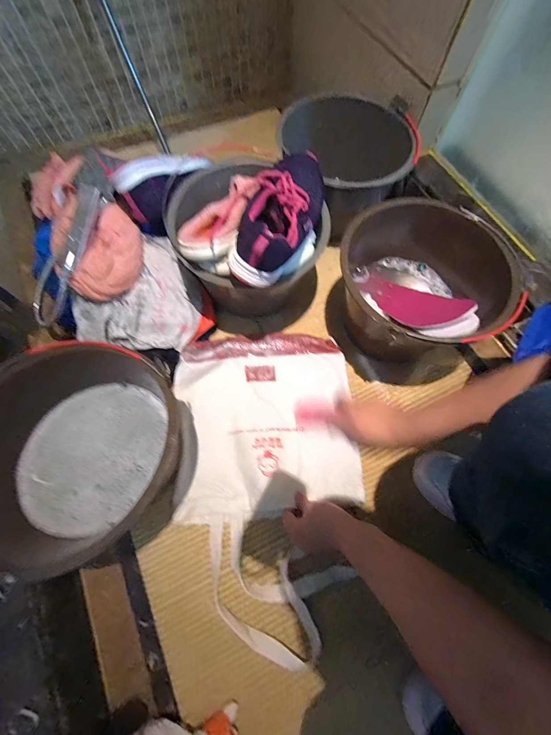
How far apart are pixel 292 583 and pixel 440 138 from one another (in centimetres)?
91.2

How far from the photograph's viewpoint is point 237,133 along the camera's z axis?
2.656ft

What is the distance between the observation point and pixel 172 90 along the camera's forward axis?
830 mm

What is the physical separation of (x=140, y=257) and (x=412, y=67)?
62.8cm

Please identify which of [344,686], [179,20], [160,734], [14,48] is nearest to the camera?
[160,734]

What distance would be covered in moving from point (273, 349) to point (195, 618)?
1.499 feet

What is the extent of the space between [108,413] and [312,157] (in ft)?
1.75

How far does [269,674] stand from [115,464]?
0.37 metres

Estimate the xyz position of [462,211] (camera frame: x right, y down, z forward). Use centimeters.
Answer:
(32.0, -26.7, 51.5)

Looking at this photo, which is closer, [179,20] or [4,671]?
[4,671]

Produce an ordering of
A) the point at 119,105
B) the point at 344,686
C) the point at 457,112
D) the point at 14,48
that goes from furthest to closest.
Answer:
the point at 119,105, the point at 14,48, the point at 457,112, the point at 344,686

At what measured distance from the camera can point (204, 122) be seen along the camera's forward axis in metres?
0.92

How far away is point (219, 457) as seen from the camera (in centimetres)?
52.8

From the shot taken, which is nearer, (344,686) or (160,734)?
(160,734)

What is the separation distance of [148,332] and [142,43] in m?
0.75

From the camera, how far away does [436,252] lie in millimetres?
639

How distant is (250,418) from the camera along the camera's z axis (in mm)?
552

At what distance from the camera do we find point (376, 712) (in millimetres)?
429

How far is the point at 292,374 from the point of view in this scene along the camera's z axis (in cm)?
59.5

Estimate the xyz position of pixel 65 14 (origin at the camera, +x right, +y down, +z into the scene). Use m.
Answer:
(-0.451, -0.757, 0.647)

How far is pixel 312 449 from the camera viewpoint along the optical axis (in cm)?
54.0

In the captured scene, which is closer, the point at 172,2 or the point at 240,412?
the point at 240,412

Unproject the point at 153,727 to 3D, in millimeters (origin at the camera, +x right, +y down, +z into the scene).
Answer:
(-162, 477, 399)
